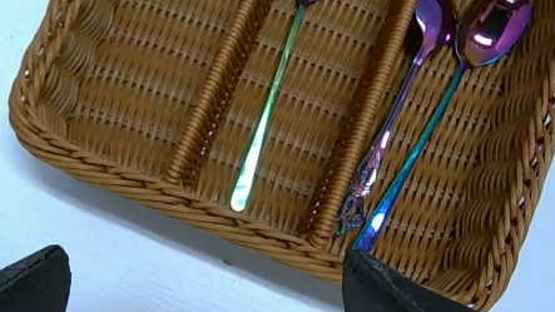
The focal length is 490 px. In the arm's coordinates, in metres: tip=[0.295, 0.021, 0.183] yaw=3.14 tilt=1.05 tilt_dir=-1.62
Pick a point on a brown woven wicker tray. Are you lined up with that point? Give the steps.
Brown woven wicker tray: at (49, 137)
Going straight down, the gripper lands at: (195, 274)
Offset right in the image ≈ -0.081 m
Offset up in the image ≈ 0.072 m
Image right, in the arm's axes = (cos(yaw), sin(yaw)) = (cos(3.14), sin(3.14)) = (-1.000, 0.002)
Image up, in the arm's axes = (-sin(yaw), cos(yaw)) = (-0.002, -1.000)
Move = offset right × image right + offset up × image up = -0.081 × (-1.000, 0.002) + 0.072 × (-0.002, -1.000) = (0.081, -0.072) m
New position = tip + move = (0.295, 0.021) + (0.081, -0.072) = (0.376, -0.051) m
Length of the move = √(0.081² + (-0.072)²) = 0.108 m
Lined up (within 0.02 m)? 0.108 ≥ 0.02, so no
